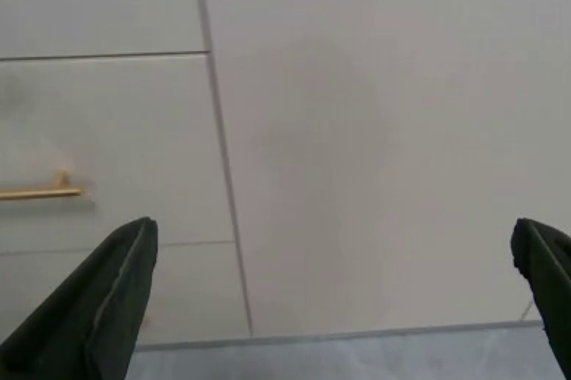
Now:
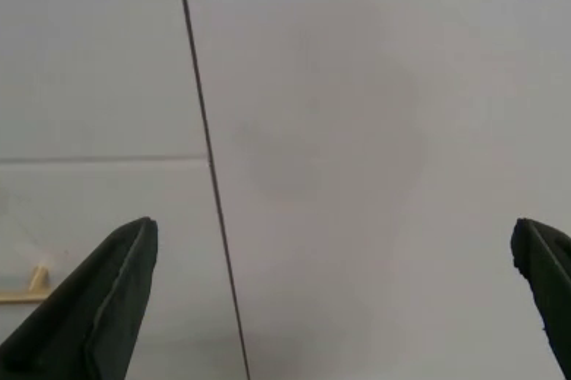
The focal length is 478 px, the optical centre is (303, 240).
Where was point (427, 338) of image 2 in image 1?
[405, 253]
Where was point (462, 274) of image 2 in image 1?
[431, 179]
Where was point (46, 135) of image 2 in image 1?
[70, 30]
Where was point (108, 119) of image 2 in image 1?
[122, 14]
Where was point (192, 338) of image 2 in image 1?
[193, 254]
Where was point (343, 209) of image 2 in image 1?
[322, 108]
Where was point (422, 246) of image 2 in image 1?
[393, 148]
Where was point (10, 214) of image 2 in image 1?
[37, 113]
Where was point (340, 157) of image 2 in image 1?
[316, 52]
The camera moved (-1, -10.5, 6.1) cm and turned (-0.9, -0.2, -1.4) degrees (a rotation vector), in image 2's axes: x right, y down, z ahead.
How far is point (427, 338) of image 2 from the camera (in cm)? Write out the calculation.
Match in image 1: (405, 253)
Lens distortion: small
Without the rotation = (405, 253) rotated by (0.9, 0.2, 1.4) degrees = (406, 248)
Parallax in y = 248 - 338 = -90 px
Pixels from centre = 248 - 240 = 8 px
Depth = (focal length * move down - pixels from centre * move ahead) / parallax = (478 * (-10.5) - 8 * 6.1) / (-90) = (-5019 - 48.8) / (-90) = -5067.8 / (-90) = 56.3 cm
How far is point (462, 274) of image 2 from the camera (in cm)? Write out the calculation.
Match in image 1: (431, 179)
Lens distortion: small
Without the rotation = (431, 179) rotated by (0.9, 0.2, 1.4) degrees = (435, 174)
Parallax in y = 174 - 274 = -100 px
Pixels from centre = 174 - 240 = -66 px
Depth = (focal length * move down - pixels from centre * move ahead) / parallax = (478 * (-10.5) - (-66) * 6.1) / (-100) = (-5019 - (-402.6)) / (-100) = -4616.4 / (-100) = 46.2 cm
